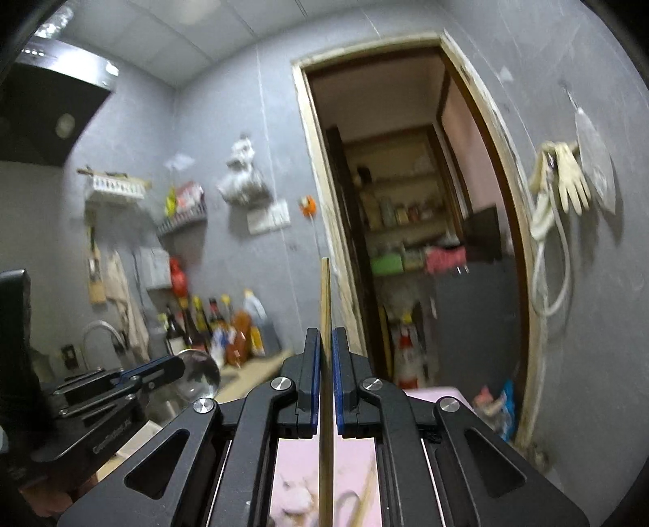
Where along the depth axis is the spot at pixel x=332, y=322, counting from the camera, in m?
0.861 m

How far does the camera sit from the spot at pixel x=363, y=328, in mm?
907 mm

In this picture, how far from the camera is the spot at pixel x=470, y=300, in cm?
103.6 cm

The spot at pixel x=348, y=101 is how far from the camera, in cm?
170.5 cm

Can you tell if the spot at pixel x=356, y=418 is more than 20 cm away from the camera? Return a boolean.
false

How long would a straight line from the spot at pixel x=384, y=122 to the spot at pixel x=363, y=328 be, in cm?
180.5 cm

